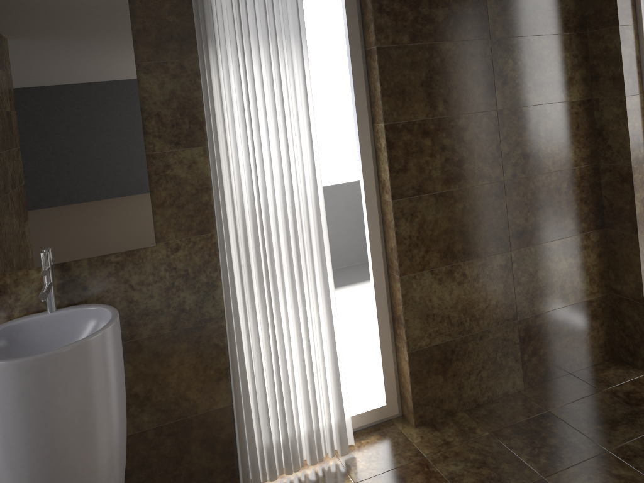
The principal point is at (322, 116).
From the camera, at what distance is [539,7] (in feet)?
9.27

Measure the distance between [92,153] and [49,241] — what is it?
1.17ft

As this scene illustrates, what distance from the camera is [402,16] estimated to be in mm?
2542

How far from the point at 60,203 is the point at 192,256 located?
538 millimetres

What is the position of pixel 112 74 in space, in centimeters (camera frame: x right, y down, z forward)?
(-80, -16, 209)

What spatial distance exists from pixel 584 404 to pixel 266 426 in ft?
4.99

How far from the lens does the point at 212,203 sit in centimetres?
222

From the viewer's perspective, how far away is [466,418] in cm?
257

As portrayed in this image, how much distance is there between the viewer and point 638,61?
2.79 m

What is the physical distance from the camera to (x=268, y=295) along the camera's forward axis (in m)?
2.26

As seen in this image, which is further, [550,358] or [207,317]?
[550,358]

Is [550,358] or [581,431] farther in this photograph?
[550,358]

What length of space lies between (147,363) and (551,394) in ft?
6.39

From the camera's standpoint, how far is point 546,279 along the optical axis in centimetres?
282

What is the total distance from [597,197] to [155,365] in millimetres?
2360

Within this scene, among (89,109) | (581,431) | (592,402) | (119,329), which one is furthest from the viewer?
(592,402)

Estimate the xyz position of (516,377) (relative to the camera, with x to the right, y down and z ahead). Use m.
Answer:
(0.98, 1.31, 2.74)

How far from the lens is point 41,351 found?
6.30 ft

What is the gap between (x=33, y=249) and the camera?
1.99m

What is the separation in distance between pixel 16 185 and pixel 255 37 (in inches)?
41.4

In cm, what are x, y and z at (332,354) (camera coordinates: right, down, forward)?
(4, 102, 234)

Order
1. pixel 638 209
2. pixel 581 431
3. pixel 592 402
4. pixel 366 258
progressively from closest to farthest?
pixel 581 431
pixel 592 402
pixel 638 209
pixel 366 258

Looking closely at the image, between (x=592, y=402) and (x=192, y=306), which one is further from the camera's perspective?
(x=592, y=402)
